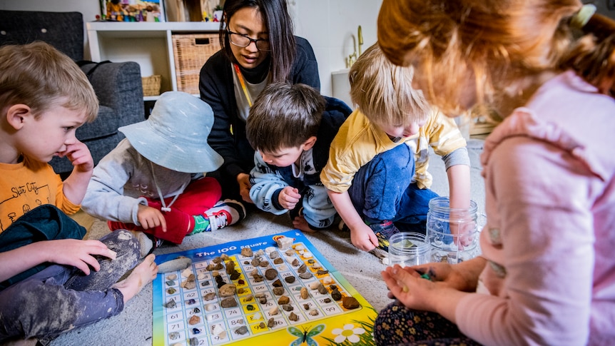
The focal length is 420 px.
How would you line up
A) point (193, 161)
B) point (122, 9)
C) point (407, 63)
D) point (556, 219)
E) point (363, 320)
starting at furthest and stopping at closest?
point (122, 9) > point (193, 161) > point (363, 320) > point (407, 63) > point (556, 219)

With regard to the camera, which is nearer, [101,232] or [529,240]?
[529,240]

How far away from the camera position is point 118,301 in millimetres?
934

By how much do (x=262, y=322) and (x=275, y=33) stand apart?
903 mm

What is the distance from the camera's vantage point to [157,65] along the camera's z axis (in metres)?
2.60

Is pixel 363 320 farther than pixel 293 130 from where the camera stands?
No

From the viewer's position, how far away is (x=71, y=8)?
94.8 inches

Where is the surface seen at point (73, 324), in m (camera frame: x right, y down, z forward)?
(-0.48, 0.31, 0.84)

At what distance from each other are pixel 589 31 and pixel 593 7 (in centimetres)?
2

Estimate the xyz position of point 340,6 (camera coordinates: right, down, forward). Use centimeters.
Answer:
(22, -109, 272)

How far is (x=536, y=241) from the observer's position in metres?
0.40

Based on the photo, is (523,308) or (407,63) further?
(407,63)

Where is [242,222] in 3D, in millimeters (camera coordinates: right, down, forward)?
(-232, 175, 1475)

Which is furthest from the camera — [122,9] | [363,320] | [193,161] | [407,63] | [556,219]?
[122,9]

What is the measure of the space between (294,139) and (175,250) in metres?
0.50

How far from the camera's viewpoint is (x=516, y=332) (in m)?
0.43

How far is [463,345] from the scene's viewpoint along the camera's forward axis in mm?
515

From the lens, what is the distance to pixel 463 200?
1.11 meters

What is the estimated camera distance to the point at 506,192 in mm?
423

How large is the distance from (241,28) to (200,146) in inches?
16.0

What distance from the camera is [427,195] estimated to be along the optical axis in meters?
1.26

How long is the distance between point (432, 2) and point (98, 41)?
2.20 metres

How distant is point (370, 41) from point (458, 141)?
200 centimetres
